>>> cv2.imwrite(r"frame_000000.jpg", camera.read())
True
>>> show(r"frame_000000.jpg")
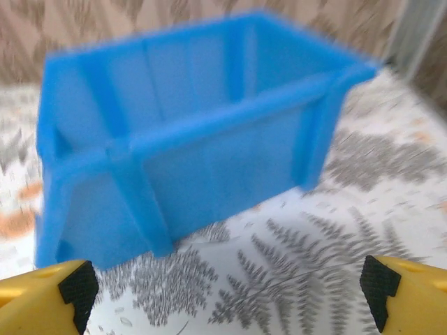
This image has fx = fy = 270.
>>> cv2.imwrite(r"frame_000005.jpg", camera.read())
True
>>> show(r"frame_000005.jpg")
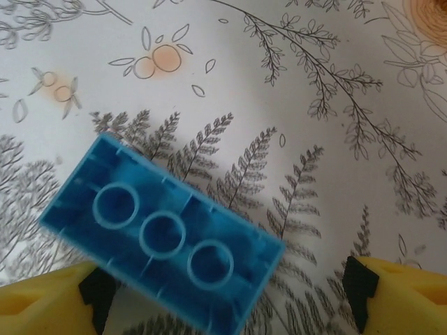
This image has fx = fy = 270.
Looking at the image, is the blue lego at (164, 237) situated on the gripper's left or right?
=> left
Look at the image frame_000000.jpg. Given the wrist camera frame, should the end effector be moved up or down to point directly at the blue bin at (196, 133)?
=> up
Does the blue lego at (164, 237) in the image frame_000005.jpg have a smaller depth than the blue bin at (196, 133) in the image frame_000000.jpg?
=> yes
